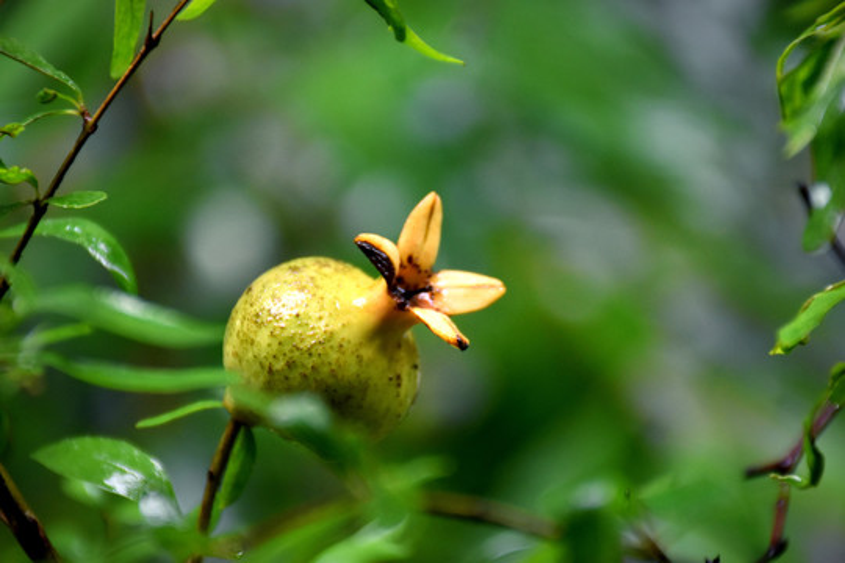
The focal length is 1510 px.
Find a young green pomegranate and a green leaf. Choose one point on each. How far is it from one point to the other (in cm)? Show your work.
Young green pomegranate: at (352, 324), depth ≈ 33.2 cm
Green leaf: at (129, 316), depth ≈ 29.9 cm
Gap in the image plane ≈ 4.3 cm
Depth gap = 33.2 - 29.9 = 3.3 cm
Total distance = √(gap in the image plane² + depth gap²) = √(4.3² + 3.3²) = 5.4 cm
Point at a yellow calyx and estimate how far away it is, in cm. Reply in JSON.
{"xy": [423, 277], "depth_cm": 33.0}
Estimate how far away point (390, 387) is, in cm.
33.7
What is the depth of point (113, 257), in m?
0.308
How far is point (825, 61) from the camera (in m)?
0.352
